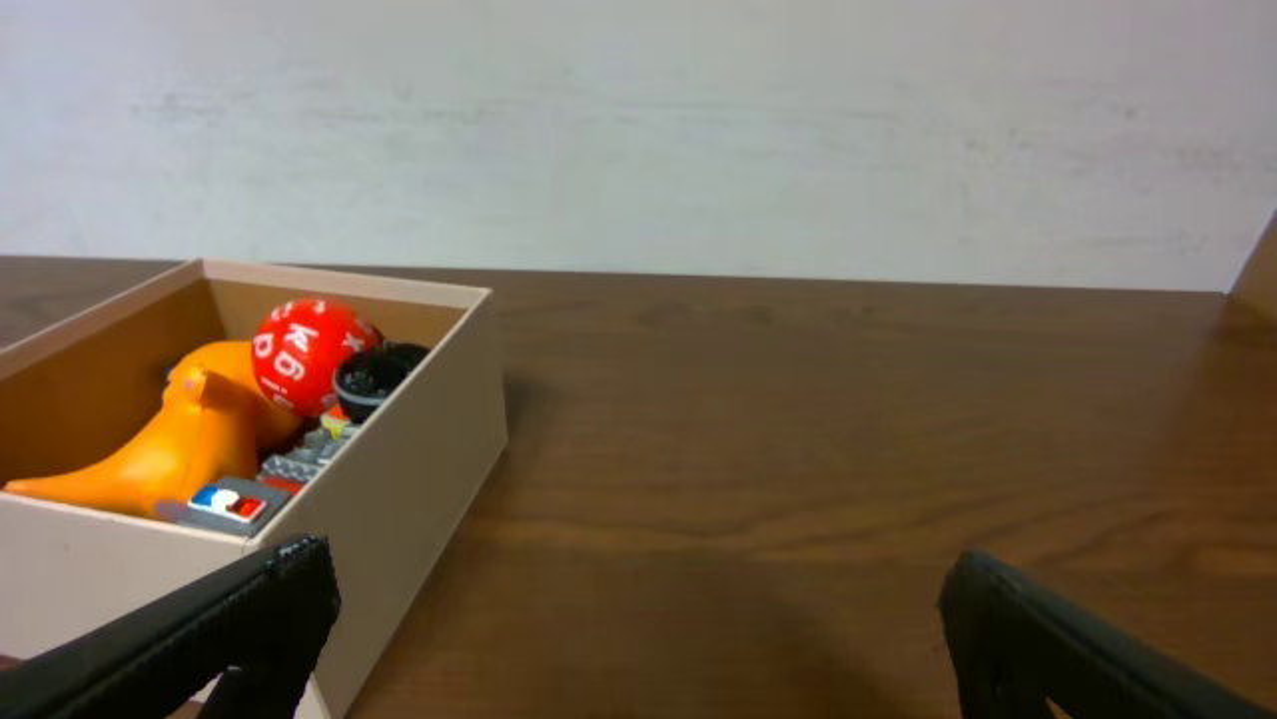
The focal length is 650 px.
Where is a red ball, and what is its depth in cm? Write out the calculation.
Position in the image: (312, 332)
Edge pixels: (273, 398), (340, 306)
Size in pixels = √((340 - 273)² + (398 - 306)²) = 114 px
Actual size ≈ 5.6 cm
Depth = focal length × actual size / size in pixels = 650 × 5.6 / 114 = 31.9 cm
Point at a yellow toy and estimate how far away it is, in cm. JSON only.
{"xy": [220, 420], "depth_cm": 29.6}
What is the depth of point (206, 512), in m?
0.243
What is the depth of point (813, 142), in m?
0.560
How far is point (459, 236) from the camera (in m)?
0.616
